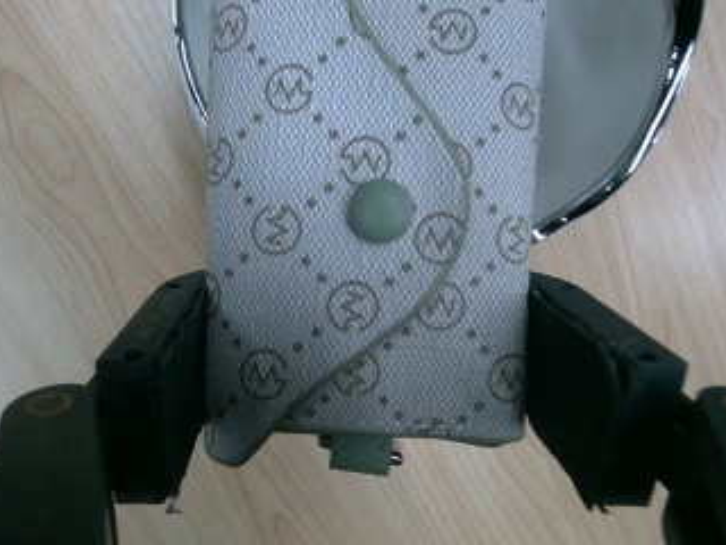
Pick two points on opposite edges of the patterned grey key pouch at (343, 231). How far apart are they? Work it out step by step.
Real size ~ 5.4 cm
Edge pixels: (211, 231), (528, 233)
Apparent size = sqrt((528 - 211)**2 + (233 - 231)**2) = 317 px
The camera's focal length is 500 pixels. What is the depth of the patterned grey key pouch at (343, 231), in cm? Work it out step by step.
Depth = focal length * real size / apparent size = 500 * 5.4 / 317 = 8.5 cm
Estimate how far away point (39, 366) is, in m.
0.195
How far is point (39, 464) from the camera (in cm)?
5.4
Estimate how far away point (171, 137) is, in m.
0.194
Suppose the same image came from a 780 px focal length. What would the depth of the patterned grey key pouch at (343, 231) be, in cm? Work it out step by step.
Depth = focal length * real size / apparent size = 780 * 5.4 / 317 = 13.3 cm
